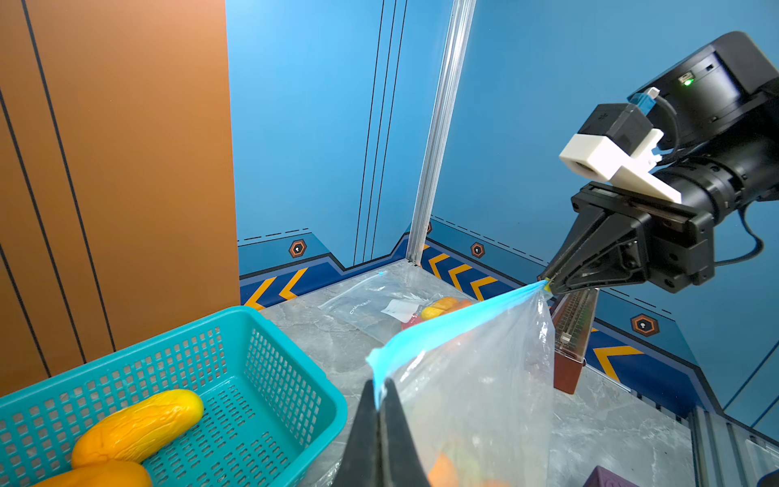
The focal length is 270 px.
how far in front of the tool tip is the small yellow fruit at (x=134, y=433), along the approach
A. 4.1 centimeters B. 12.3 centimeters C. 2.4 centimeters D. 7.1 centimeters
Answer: B
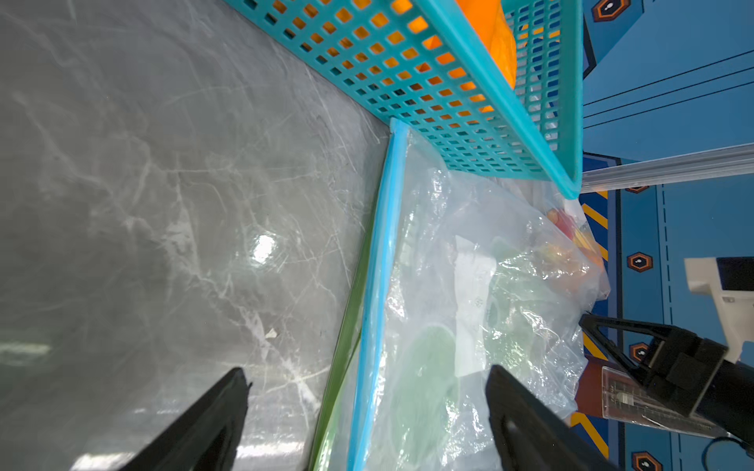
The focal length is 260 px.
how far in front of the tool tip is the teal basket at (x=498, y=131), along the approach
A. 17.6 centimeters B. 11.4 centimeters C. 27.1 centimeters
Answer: B
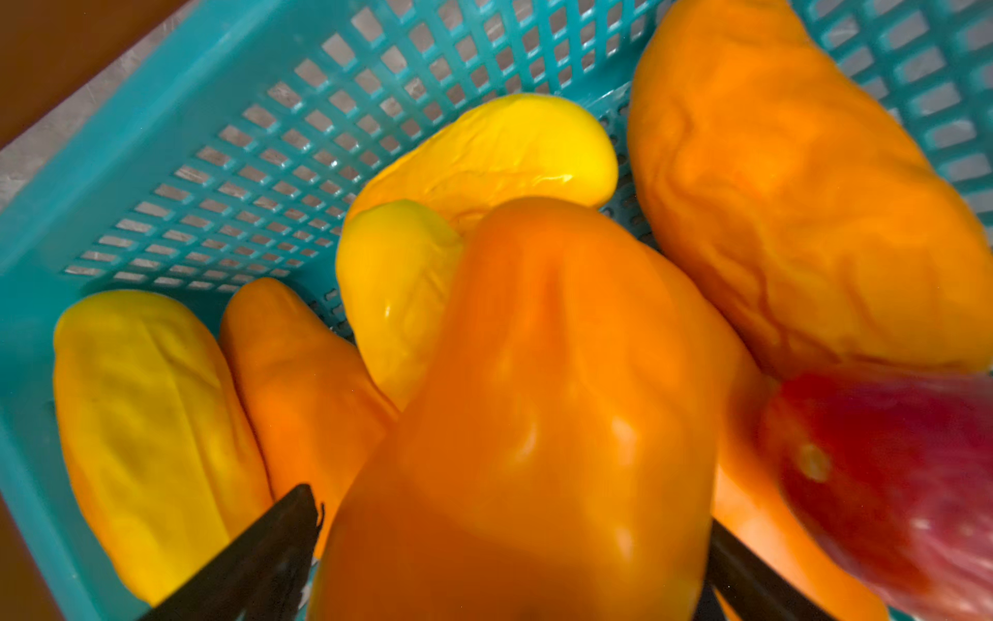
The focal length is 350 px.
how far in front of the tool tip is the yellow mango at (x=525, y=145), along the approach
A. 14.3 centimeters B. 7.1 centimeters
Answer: B
